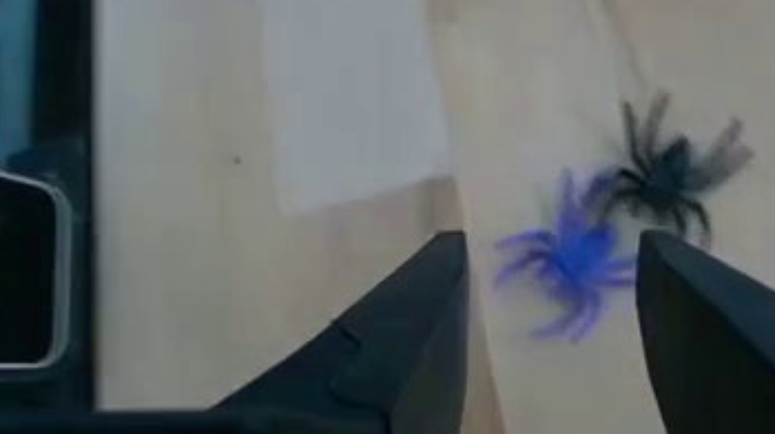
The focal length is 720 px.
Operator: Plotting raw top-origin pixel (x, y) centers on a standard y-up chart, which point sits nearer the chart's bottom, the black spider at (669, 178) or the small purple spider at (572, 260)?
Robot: the black spider
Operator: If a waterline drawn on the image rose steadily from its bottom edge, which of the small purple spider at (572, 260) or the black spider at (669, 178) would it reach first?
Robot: the small purple spider
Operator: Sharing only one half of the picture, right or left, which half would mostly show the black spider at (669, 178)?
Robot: right
